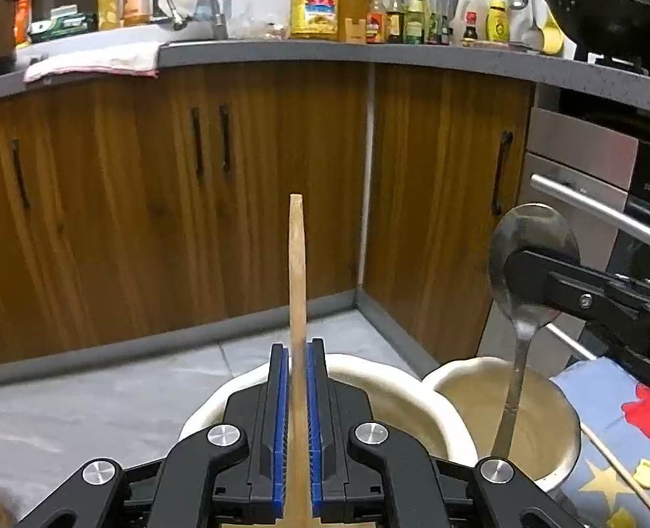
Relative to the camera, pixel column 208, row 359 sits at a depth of 1073 millimetres.
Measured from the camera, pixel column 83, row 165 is 725 millimetres away.
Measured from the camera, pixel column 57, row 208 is 735 millimetres away.
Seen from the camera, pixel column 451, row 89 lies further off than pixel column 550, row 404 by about 546 millimetres.
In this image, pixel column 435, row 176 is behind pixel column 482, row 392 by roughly 635 millimetres.
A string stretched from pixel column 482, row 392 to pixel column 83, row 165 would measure 842 millimetres.
